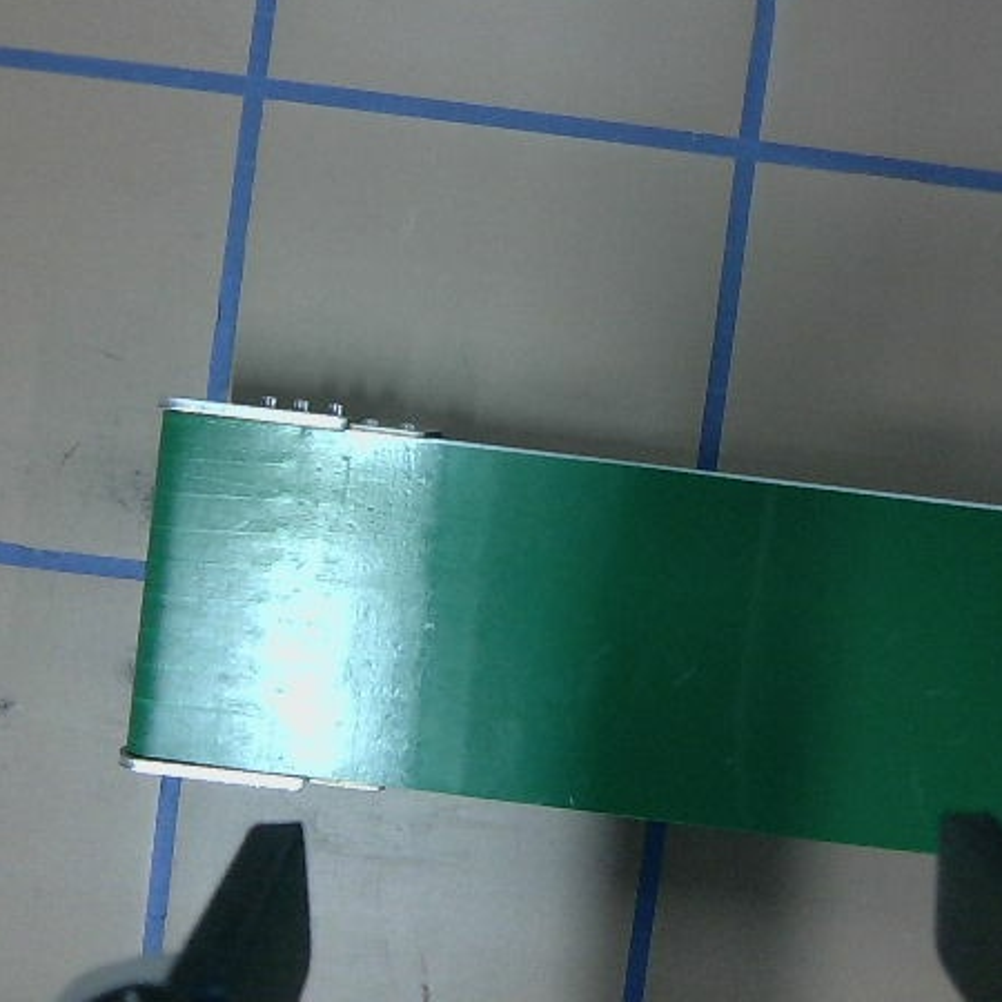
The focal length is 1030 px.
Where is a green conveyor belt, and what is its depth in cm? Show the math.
Pixel: (426, 613)
Endpoints: (681, 820), (722, 477)
Apparent span = √((722 − 681)² + (820 − 477)²) = 345 px
Real span ≈ 14.6 cm
Distance = focal length × real span ÷ apparent span = 1030 × 14.6 ÷ 345 = 43.6 cm
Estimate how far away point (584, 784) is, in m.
0.437
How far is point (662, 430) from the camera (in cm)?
50.8
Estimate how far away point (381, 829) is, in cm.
51.4
